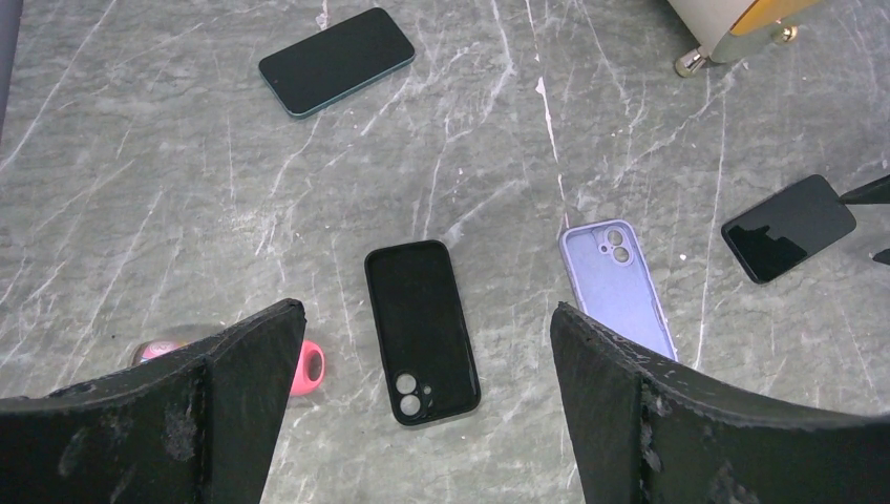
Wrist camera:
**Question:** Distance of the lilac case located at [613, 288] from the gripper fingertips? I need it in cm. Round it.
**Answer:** About 33 cm.

